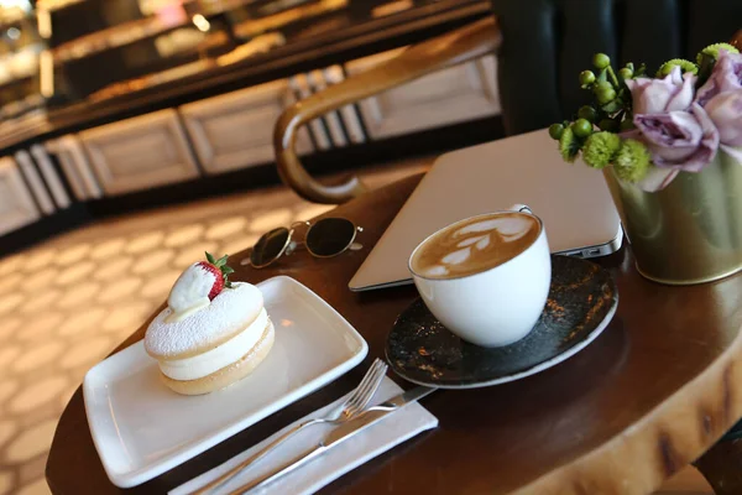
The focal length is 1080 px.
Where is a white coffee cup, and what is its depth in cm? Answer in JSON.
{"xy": [491, 293], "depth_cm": 72.1}
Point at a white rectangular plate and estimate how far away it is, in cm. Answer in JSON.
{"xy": [212, 418], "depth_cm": 80.0}
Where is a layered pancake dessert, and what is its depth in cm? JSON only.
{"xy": [209, 331], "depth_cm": 83.9}
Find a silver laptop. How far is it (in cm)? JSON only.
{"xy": [495, 192], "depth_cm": 97.0}
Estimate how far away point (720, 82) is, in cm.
71.6
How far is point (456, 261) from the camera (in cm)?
75.9
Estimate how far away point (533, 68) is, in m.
1.391
